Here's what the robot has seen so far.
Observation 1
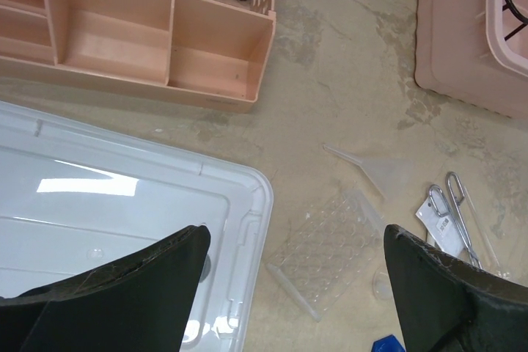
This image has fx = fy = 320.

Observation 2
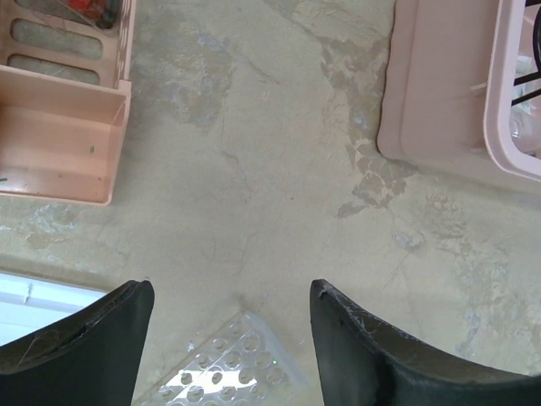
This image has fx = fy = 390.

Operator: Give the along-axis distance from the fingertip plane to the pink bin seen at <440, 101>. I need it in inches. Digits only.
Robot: 8
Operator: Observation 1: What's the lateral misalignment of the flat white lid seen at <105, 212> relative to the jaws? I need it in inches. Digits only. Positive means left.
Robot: +7
